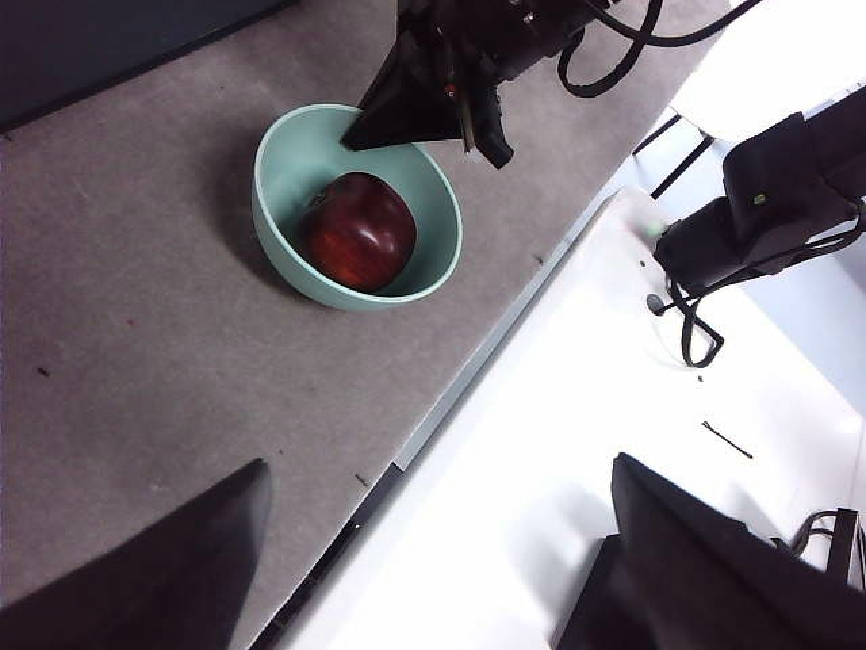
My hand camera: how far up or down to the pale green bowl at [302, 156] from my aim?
Up: 3.8cm.
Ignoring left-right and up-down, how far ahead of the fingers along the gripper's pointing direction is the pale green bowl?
26.1cm.
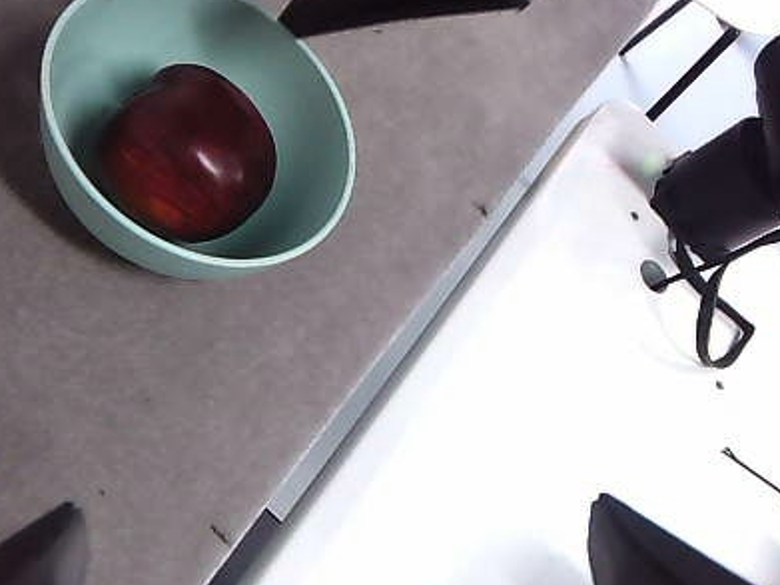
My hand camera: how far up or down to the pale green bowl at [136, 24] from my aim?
Up: 5.0cm.
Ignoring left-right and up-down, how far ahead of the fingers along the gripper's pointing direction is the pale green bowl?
26.5cm.
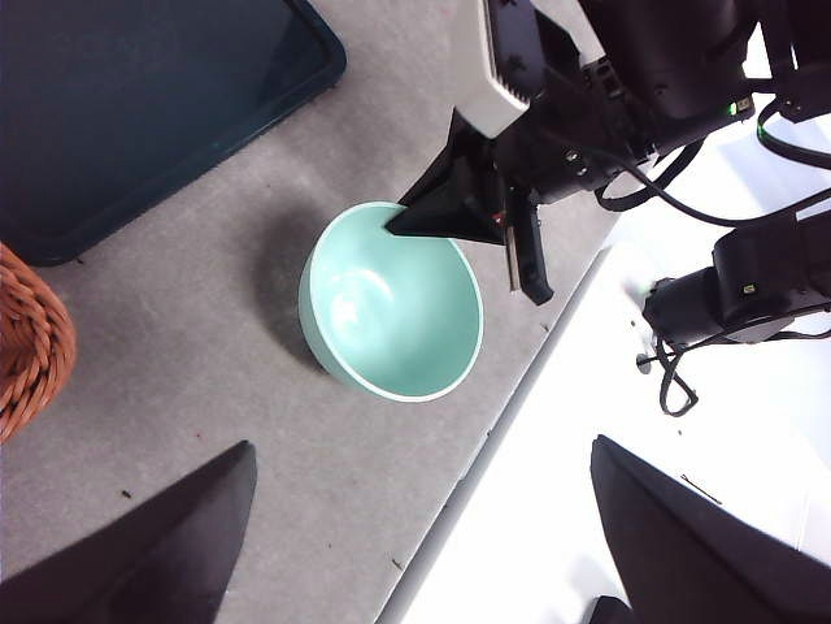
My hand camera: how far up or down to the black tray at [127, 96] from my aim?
Up: 6.8cm.
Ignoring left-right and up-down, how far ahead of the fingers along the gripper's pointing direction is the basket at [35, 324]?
11.9cm.
